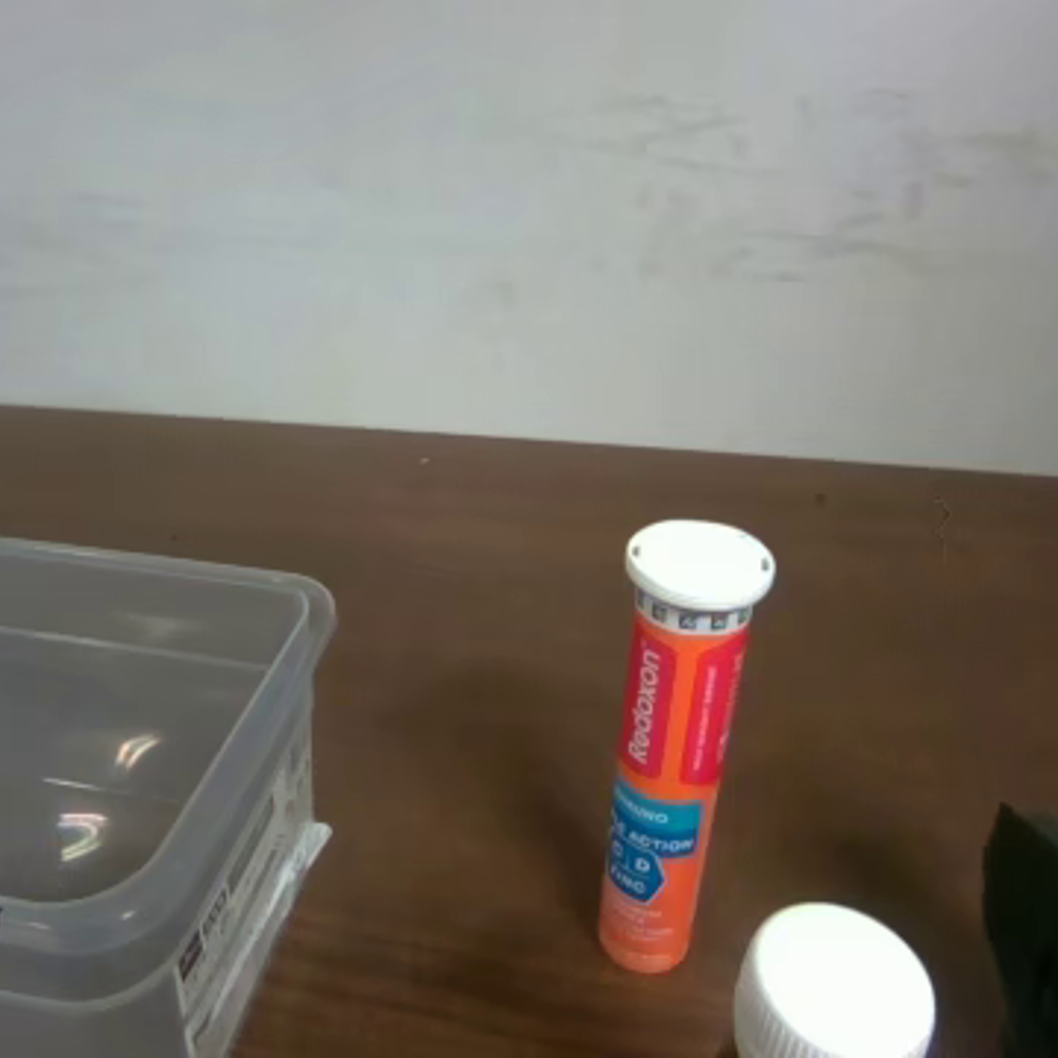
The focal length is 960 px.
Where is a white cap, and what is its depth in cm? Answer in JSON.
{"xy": [833, 1000], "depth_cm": 14.8}
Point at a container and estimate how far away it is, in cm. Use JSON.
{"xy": [703, 571], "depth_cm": 21.9}
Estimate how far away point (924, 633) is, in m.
0.432
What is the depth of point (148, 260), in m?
0.603
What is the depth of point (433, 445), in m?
0.613
